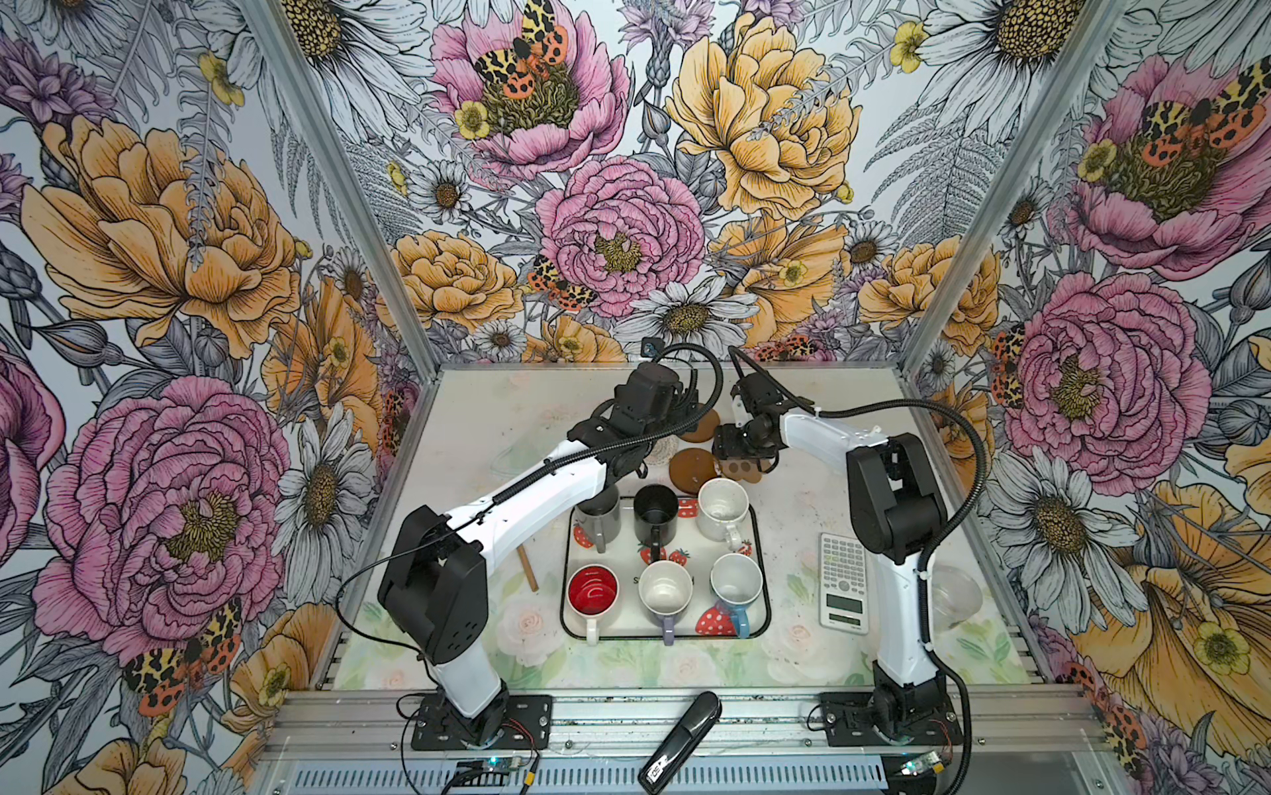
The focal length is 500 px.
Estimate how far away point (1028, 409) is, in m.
0.90
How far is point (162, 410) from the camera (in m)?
0.59
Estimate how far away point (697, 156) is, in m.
0.92
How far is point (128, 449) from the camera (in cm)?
54.6
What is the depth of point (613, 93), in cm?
83.8
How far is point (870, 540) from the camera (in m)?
0.61
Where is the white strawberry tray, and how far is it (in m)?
(692, 583), 0.802 m
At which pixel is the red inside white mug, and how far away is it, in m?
(592, 590), 0.860 m
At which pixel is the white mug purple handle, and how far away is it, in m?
(664, 587), 0.878 m
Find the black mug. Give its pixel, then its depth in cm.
(655, 506), 93.1 cm
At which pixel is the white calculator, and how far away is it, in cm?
(844, 592), 87.3 cm
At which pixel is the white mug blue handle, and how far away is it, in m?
(735, 578), 0.872 m
